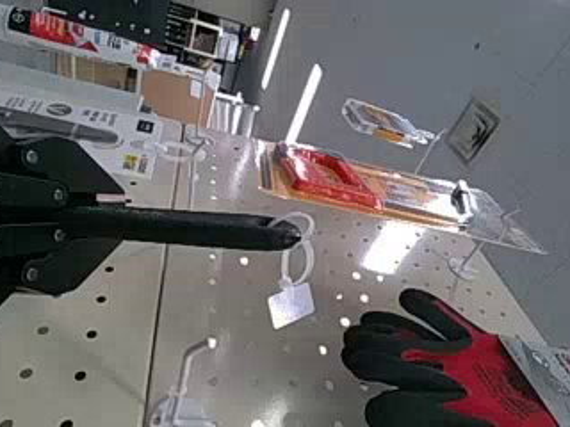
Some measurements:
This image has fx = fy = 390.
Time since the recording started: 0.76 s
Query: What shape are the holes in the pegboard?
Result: The holes in the pegboard are round.
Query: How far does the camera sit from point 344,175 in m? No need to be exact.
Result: 0.36 m
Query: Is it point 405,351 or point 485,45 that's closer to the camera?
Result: point 405,351
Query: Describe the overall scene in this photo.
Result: The photo shows a tilted view of a pegboard display, apparently in a store, with packaged goods hanging from hooks. A black gripper reaches in from the left, with a white tag hanging near its tip. Bright strip lights are visible on the ceiling above.
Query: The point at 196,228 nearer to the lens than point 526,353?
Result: yes
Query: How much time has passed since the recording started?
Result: 0.76 seconds
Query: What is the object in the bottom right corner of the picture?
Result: A red and black glove
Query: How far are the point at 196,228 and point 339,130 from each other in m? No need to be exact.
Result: 2.86 m
